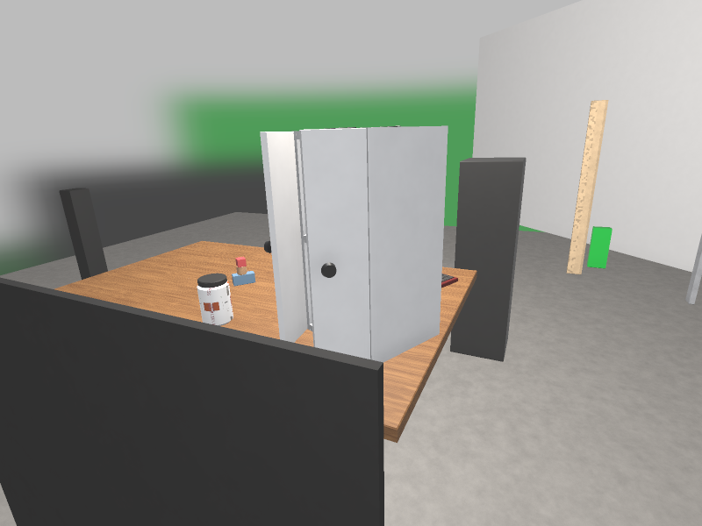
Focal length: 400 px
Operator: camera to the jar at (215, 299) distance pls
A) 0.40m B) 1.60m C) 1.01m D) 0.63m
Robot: C
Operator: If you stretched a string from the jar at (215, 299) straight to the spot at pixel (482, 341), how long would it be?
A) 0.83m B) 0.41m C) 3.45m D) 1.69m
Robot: D
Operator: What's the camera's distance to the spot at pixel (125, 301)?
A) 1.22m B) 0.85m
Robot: A
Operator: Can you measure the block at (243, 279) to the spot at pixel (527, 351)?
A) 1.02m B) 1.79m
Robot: B
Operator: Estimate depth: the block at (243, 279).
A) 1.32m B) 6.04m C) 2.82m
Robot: A
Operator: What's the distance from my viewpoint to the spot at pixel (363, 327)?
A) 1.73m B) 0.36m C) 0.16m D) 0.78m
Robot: D
